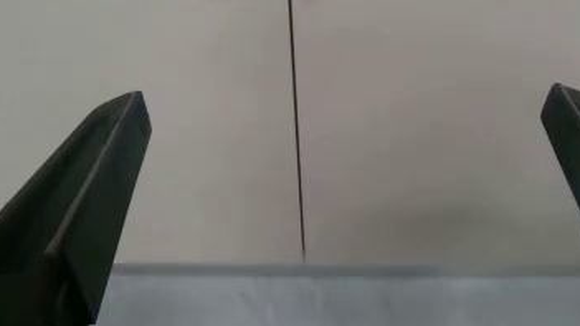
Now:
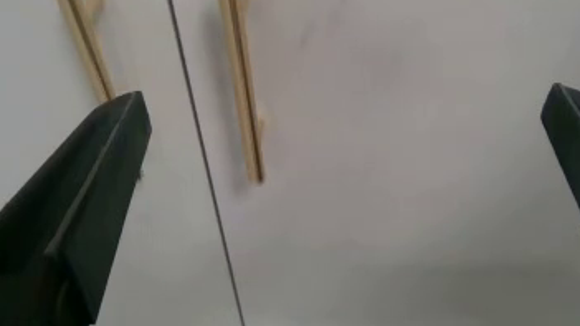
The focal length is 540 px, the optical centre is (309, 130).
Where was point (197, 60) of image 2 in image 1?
out of view
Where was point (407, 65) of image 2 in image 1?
out of view
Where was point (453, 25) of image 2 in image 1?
out of view
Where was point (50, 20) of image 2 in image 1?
out of view
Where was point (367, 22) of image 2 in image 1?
out of view
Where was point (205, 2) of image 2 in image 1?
out of view
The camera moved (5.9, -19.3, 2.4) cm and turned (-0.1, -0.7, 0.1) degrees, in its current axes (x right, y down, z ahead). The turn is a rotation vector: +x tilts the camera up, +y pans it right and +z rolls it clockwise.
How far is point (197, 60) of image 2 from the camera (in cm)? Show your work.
In image 1: out of view, so can't triangulate
Depth ≈ 30.4 cm
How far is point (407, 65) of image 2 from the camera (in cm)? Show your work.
In image 1: out of view, so can't triangulate
Depth ≈ 30.6 cm
